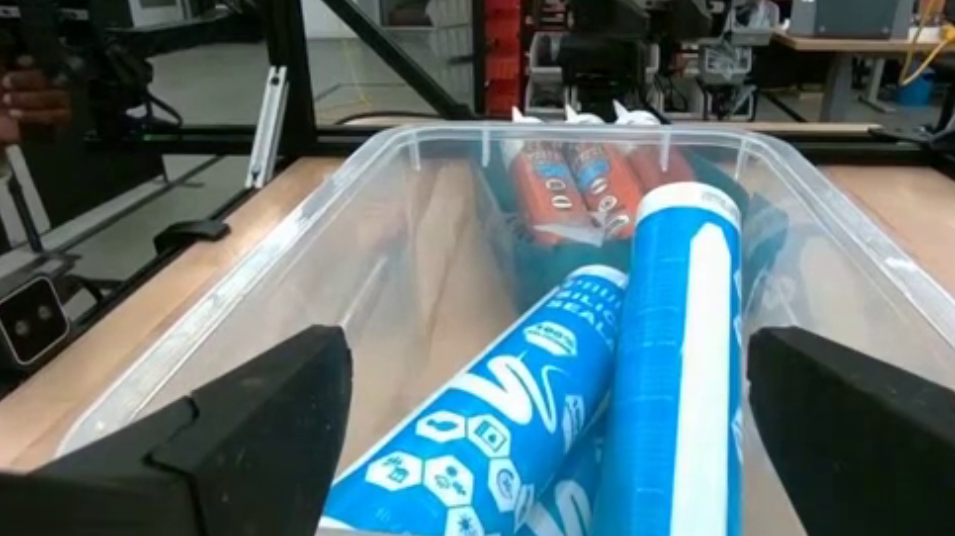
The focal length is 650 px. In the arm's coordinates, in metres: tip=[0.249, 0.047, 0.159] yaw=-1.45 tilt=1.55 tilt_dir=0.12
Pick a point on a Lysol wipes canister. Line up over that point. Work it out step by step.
Lysol wipes canister: at (451, 477)
Spot straight below the gripper: below the image
Offset right in the image ≈ -0.021 m
Offset up in the image ≈ 0.034 m
Image right, in the arm's axes = (cos(yaw), sin(yaw)) = (cos(-1.45), sin(-1.45)) = (0.121, -0.993)
Image up, in the arm's axes = (-sin(yaw), cos(yaw)) = (0.993, 0.121)
Move = offset right * image right + offset up * image up = -0.021 * (0.121, -0.993) + 0.034 * (0.993, 0.121) = (0.031, 0.025) m
Target = tip + move = (0.249, 0.047) + (0.031, 0.025) = (0.280, 0.072) m
Length of the move = sqrt(0.031^2 + 0.025^2) = 0.040 m
Lined up before moving (within 0.02 m)? 0.040 >= 0.02, so no
